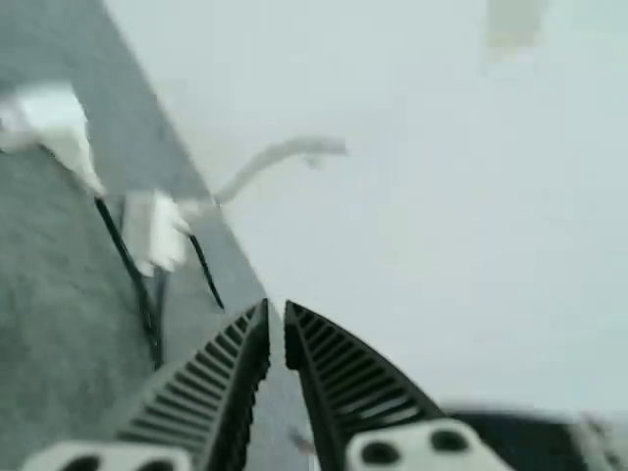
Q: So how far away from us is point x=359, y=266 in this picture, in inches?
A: Somewhere near 24.6 inches.
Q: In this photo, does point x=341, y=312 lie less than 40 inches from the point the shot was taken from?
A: Yes.
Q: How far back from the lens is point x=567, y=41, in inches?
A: Its depth is about 18.0 inches.
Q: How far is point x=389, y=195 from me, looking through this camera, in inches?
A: Close to 21.8 inches.
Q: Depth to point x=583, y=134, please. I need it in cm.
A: 51.2 centimetres or so.
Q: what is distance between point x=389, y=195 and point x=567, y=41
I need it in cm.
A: They're about 24.5 centimetres apart.
